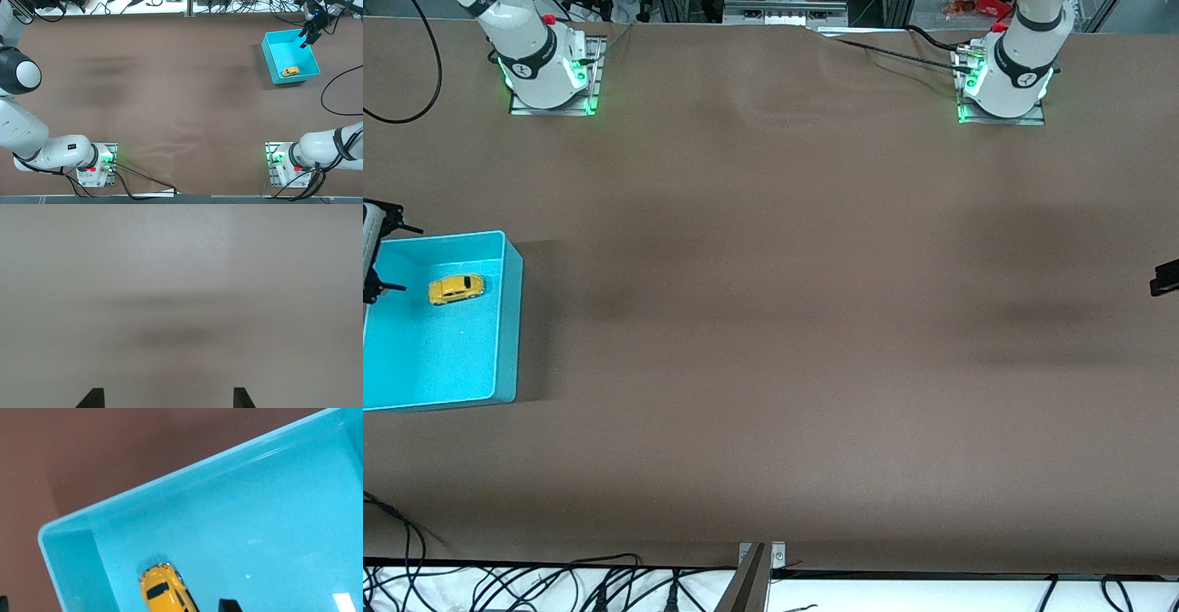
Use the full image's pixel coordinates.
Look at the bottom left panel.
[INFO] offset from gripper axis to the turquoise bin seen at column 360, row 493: right 9.1in / up 0.8in
